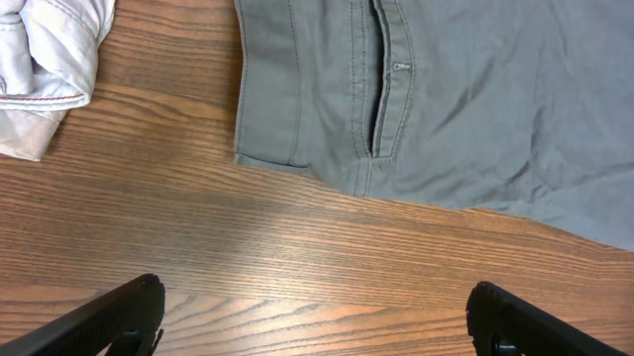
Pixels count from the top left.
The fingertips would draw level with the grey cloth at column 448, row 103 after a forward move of 209 mm.
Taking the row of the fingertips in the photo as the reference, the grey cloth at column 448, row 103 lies above it.
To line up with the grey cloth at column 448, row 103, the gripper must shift right.
